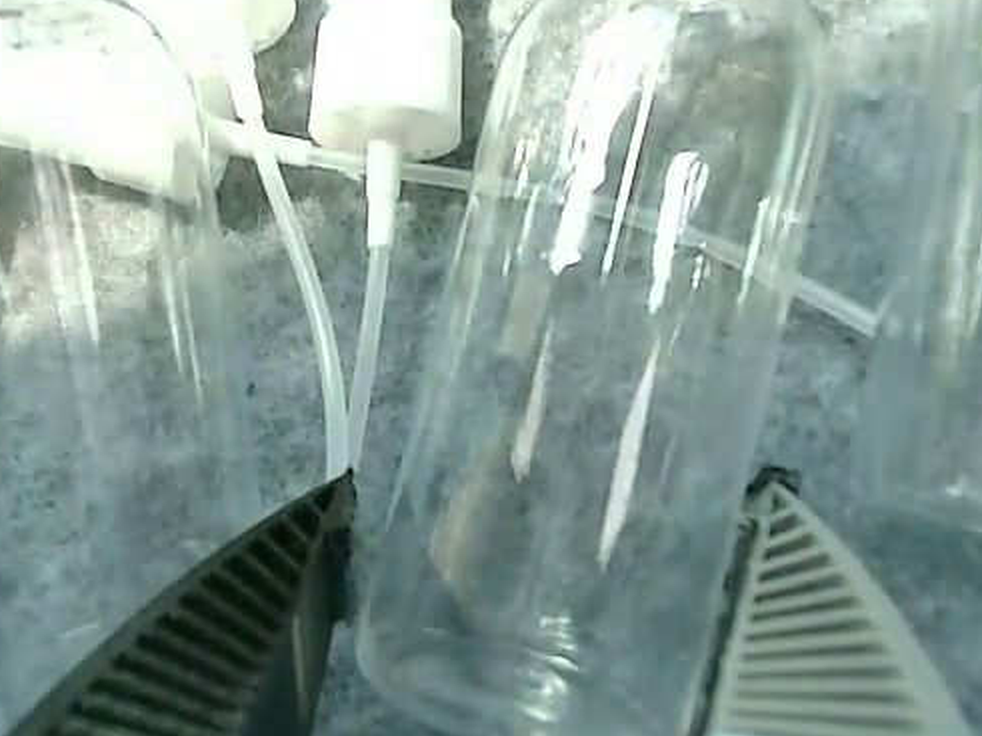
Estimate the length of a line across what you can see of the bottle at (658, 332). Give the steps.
Real span ≈ 4.9 cm
Endpoints: (448, 286), (774, 358)
Span in pixels = √((774 − 448)² + (358 − 286)²) = 334 px
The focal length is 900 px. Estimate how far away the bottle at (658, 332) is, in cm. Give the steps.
Depth = focal length × real span / span in pixels = 900 × 4.9 / 334 = 13.2 cm
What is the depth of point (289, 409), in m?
0.149
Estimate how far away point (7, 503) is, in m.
0.160
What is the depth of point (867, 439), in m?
0.128
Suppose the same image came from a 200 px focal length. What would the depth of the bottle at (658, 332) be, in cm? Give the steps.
Depth = focal length × real span / span in pixels = 200 × 4.9 / 334 = 2.9 cm
